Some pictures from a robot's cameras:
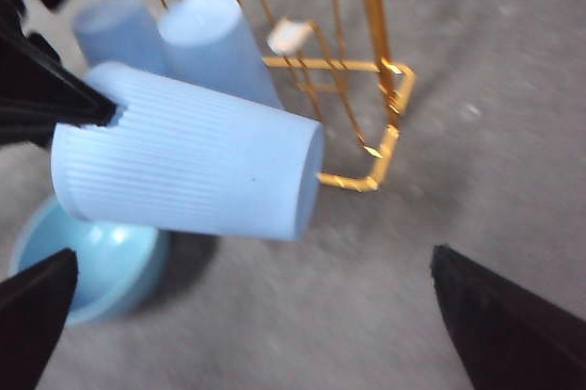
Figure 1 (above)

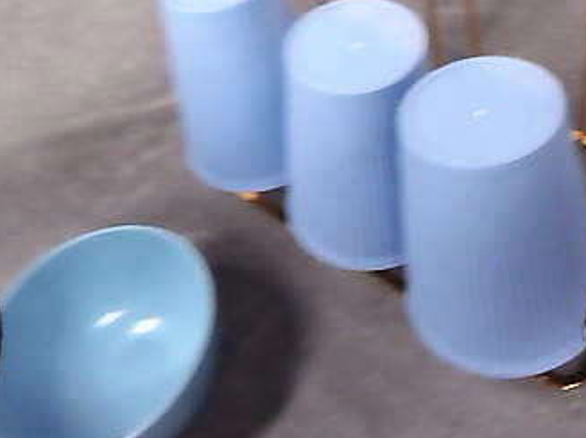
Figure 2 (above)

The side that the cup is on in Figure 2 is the right.
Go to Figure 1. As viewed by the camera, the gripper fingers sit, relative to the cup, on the right.
